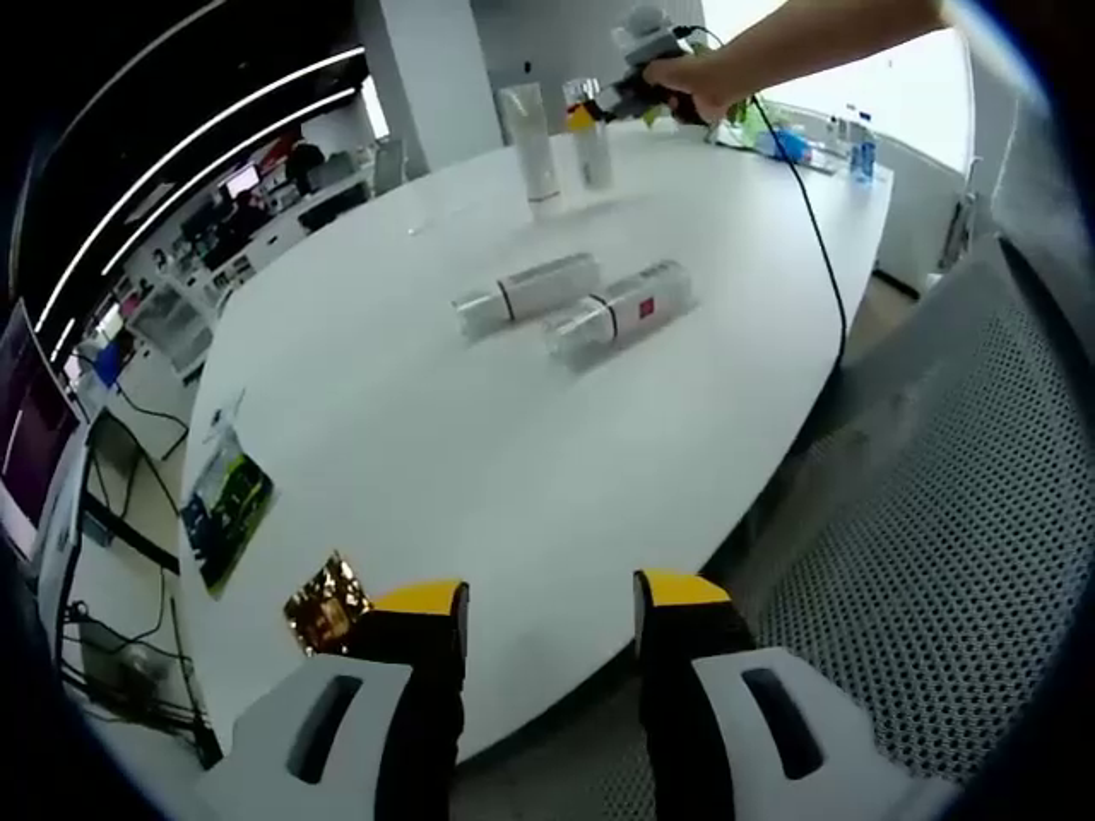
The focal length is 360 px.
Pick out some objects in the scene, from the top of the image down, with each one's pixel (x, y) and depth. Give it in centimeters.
- gray mesh chair: [389, 156]; 152.0 cm
- clear plastic bottle: [543, 288]; 27.0 cm
- clear plastic bottle: [656, 295]; 23.9 cm
- gold foil packet: [322, 614]; 14.7 cm

